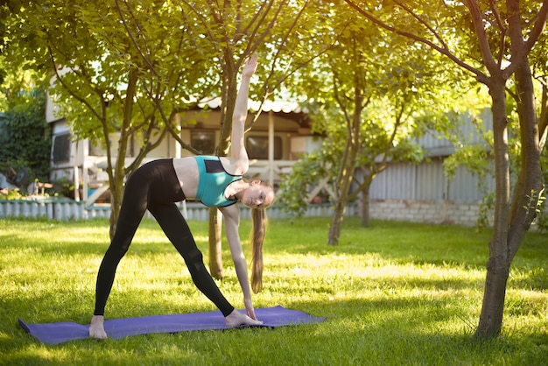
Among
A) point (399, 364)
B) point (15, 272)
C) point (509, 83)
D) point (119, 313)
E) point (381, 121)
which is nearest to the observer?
point (399, 364)

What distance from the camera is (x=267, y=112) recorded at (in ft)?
68.3

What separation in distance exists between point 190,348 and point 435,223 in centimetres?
1425

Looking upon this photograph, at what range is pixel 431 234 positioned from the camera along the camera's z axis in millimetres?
14078

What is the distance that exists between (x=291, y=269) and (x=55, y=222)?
345 inches

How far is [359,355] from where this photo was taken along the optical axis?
4027 mm

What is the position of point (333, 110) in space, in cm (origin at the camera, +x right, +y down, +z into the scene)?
(132, -162, 1498)

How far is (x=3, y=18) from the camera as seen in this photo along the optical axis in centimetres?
579

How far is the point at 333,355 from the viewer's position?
13.1ft

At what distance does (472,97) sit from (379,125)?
1.92m

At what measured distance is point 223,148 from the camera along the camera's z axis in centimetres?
701

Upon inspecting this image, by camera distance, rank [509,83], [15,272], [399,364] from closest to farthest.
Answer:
[399,364]
[15,272]
[509,83]

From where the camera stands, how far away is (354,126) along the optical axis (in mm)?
10641

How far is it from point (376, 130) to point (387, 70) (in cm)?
689

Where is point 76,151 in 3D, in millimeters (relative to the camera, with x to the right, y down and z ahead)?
(-5161, -835, 17484)

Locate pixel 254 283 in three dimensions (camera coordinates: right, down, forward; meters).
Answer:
(-0.16, 0.83, 5.54)

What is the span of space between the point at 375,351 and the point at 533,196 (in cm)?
147

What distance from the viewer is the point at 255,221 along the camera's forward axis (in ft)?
17.1

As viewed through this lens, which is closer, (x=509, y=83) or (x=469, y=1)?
(x=469, y=1)

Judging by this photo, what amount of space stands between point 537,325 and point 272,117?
1521 centimetres

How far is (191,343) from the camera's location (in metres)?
4.36

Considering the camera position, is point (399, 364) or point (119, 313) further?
point (119, 313)

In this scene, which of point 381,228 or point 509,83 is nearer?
point 509,83
